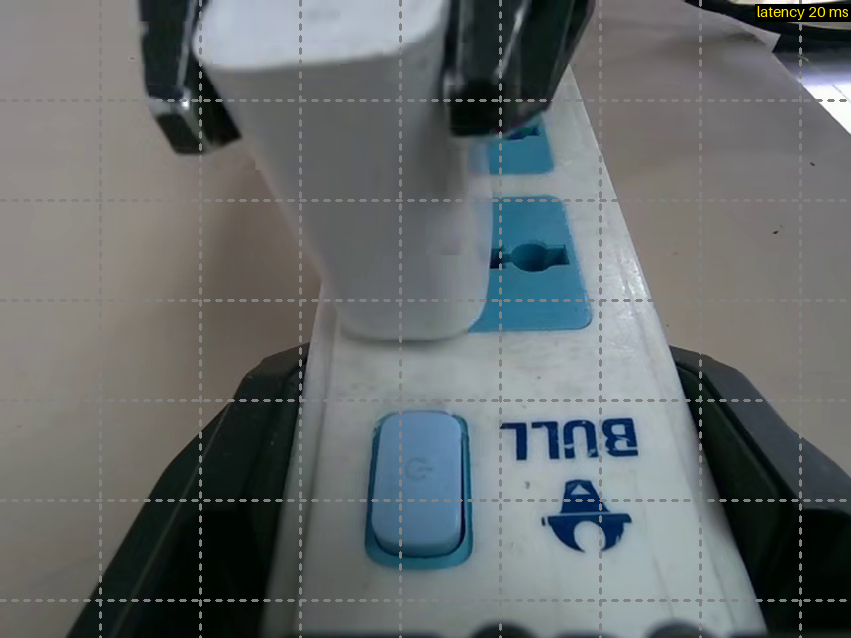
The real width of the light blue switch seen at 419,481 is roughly 0.011m.
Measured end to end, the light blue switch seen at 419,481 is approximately 0.018m.
